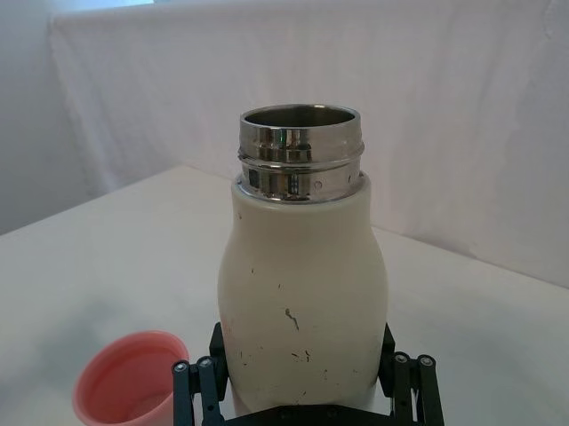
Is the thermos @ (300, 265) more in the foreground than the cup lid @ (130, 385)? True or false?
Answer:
true
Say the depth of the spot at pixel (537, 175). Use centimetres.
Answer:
about 34.3 centimetres
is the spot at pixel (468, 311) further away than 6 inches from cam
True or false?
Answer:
true
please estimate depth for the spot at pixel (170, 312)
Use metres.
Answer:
about 0.377 metres
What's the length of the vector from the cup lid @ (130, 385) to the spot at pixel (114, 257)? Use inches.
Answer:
about 10.4 inches
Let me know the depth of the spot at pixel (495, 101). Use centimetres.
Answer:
about 33.7 centimetres
